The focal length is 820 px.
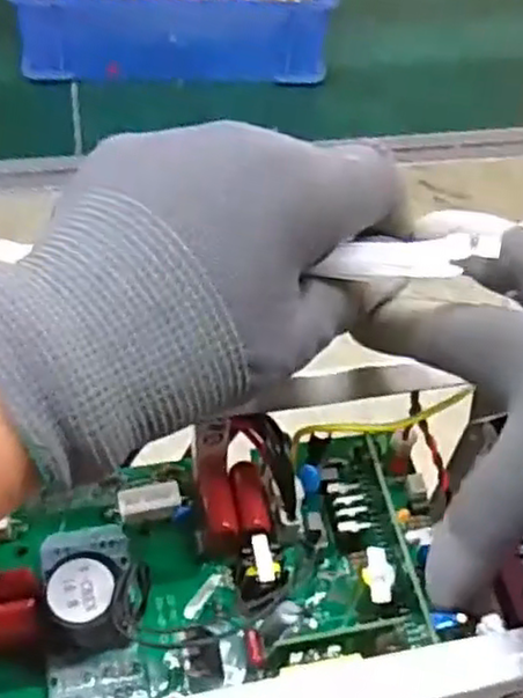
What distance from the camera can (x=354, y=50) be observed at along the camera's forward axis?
2.656ft

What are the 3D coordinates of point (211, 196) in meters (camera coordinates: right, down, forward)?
(-0.013, -0.038, 0.206)

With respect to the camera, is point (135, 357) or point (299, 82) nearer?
point (135, 357)

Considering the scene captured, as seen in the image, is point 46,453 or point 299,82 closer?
point 46,453

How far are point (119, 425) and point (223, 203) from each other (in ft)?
0.20

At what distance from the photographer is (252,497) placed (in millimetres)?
285

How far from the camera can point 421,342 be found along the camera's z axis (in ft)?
0.83

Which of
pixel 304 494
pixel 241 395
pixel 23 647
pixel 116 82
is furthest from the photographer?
pixel 116 82

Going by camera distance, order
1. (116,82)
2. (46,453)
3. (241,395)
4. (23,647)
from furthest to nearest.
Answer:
1. (116,82)
2. (23,647)
3. (241,395)
4. (46,453)

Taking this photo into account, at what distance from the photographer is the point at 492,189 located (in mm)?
719

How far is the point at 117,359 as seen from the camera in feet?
0.64

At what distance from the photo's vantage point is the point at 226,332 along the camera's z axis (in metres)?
0.21

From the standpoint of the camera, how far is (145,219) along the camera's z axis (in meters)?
0.21

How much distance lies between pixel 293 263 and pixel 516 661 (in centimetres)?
13.1

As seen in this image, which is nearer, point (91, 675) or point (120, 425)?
point (120, 425)

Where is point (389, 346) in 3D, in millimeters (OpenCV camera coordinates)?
(41, -1, 263)

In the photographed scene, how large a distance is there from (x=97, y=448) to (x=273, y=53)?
641 mm

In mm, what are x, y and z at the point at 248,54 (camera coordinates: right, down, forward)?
(-12, -267, 760)

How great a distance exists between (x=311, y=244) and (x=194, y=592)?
0.13m

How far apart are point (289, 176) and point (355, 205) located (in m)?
0.03

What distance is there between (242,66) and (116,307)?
61.7 cm

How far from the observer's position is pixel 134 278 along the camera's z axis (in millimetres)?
202

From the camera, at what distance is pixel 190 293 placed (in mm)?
203
